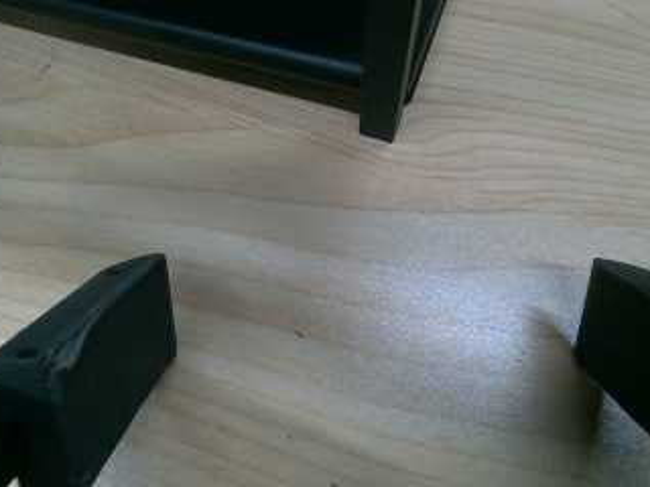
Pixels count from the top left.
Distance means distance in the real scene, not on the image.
**How much distance lies between the point at <242, 317> and the point at <482, 335>, point to point?**
6.5 centimeters.

**What's the distance from my viewpoint to the point at <502, 343>?**
11.6 centimeters.

**What distance is the point at <391, 427> from the camera at?**
11.0 centimeters.

**Estimate depth: the point at <299, 181>.**
13.7 centimeters.

**Need to know how much deeper the point at <228, 234> is than the point at <405, 423>.**
2.1 centimeters.

**depth from camera for the point at <242, 317>**
12.2 centimeters.

**Let me know the depth of the point at <482, 335>.**
11.7 centimeters.

